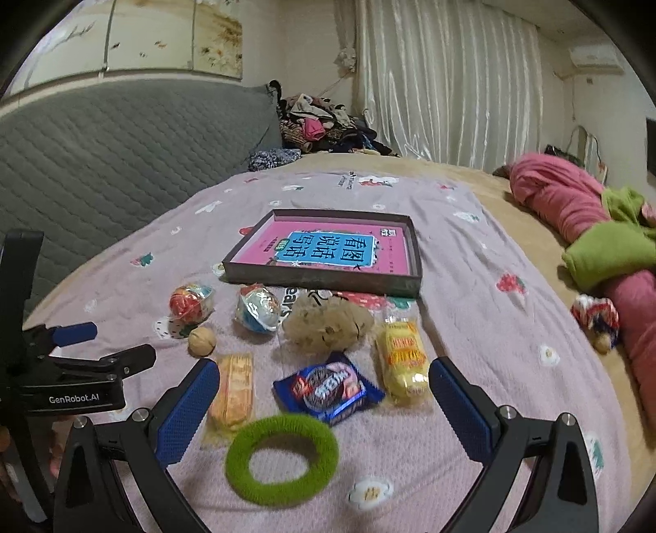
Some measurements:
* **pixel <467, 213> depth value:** 58cm
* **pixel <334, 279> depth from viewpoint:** 35cm
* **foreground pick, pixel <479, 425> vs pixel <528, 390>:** pixel <479, 425>
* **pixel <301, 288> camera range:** 37cm
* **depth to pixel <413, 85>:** 180cm
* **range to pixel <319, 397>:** 19cm
